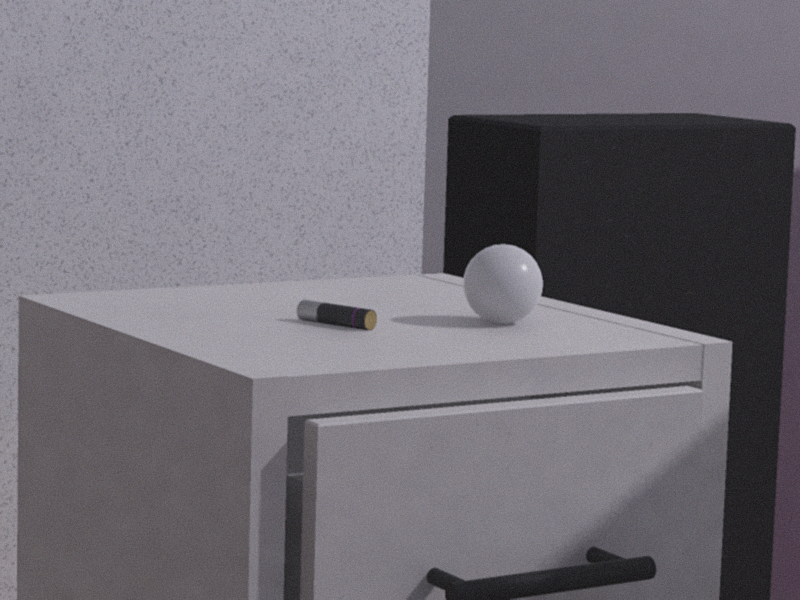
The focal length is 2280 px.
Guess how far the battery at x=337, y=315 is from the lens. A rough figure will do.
1118 millimeters
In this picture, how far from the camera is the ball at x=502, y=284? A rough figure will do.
1126 millimeters
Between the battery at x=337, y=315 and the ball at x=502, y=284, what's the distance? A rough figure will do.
83 millimeters
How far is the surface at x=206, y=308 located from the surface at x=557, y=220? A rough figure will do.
1108 millimeters
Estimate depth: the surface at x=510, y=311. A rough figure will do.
1132 millimeters
